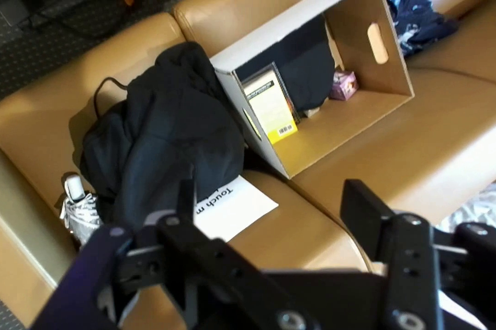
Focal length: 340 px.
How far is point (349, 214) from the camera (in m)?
0.162
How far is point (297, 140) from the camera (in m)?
0.971
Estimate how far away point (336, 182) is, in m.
0.814
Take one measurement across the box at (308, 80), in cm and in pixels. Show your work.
Actual span ≈ 41.1 cm
Edges: (244, 122), (392, 27)
Span in the image = √((392 − 244)² + (122 − 27)²) = 176 px
